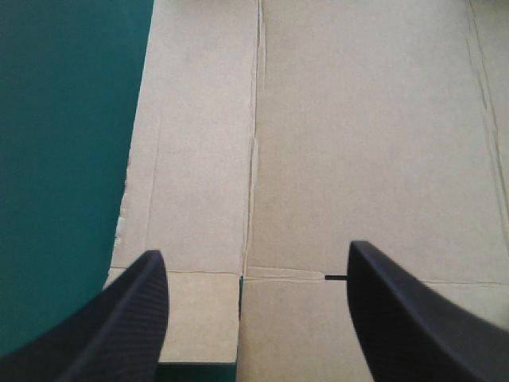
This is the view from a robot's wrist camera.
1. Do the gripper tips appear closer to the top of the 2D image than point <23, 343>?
yes
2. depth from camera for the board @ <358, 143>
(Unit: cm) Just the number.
32.6
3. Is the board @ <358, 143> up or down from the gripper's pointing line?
down
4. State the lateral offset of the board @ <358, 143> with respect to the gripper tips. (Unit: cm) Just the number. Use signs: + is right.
+8.9
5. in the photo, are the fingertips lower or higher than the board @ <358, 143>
lower
